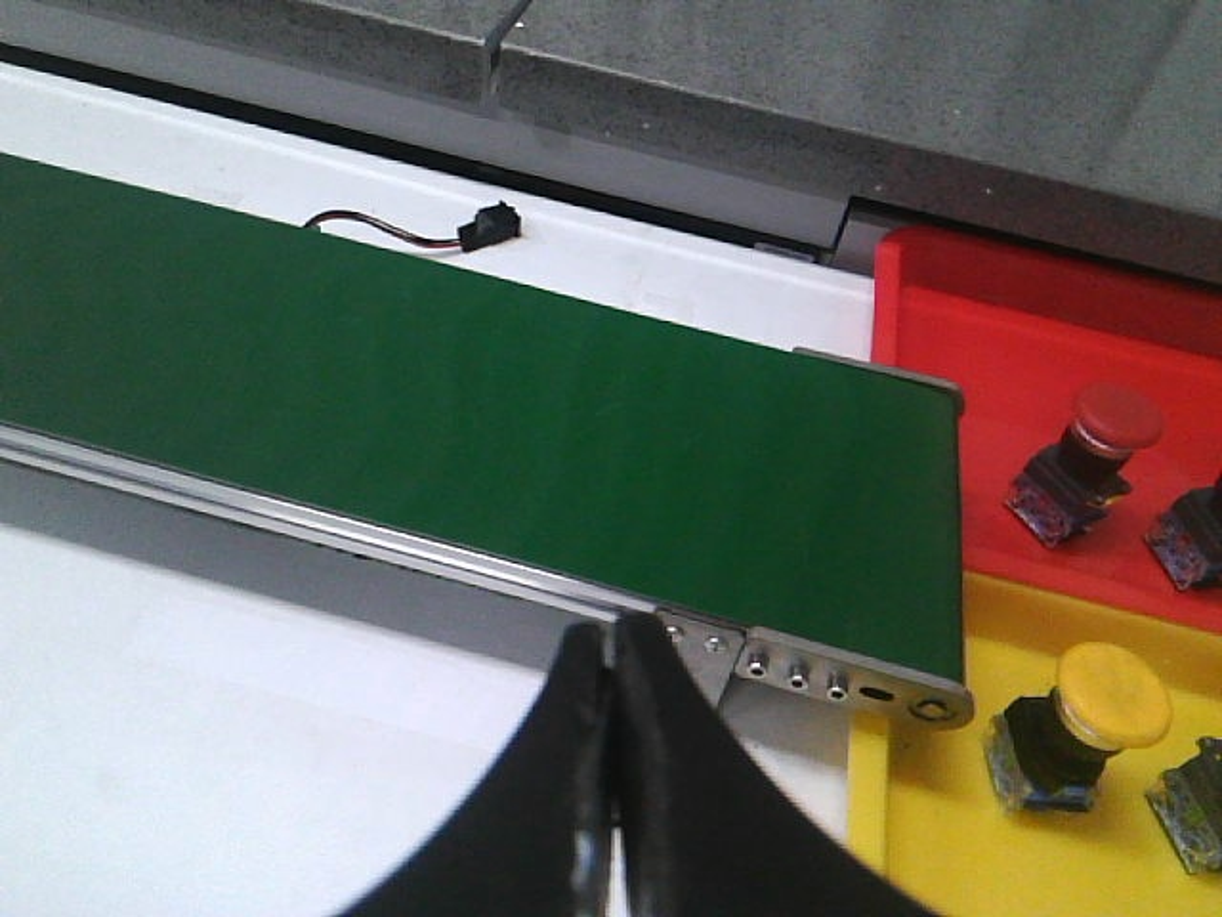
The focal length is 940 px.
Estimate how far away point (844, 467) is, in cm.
38.3
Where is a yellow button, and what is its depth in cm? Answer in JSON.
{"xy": [1089, 713], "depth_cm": 31.7}
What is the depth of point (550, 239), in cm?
57.7
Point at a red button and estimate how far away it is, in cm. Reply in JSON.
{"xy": [1095, 428], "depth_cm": 40.8}
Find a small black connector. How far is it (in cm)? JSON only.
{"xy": [493, 228], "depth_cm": 56.1}
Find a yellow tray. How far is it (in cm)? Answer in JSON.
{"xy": [917, 812], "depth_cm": 36.2}
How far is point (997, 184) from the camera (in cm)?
51.9
